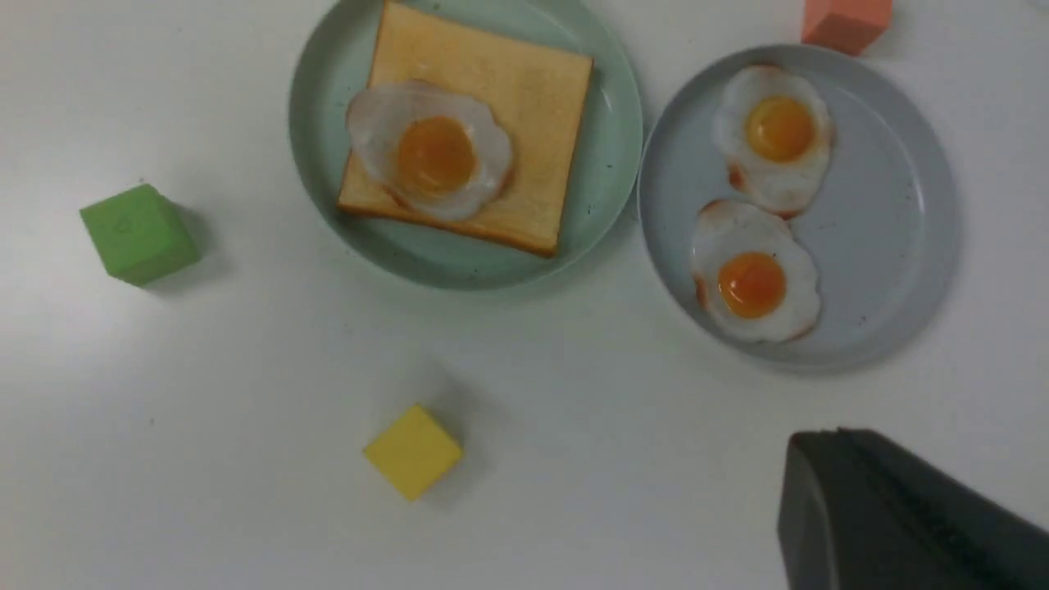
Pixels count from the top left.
the green block at pixel column 138, row 233 grasp width = 4.2 centimeters
the yellow block at pixel column 411, row 450 - width = 3.6 centimeters
direct distance the green block at pixel column 138, row 233–the yellow block at pixel column 411, row 450 = 16.2 centimeters
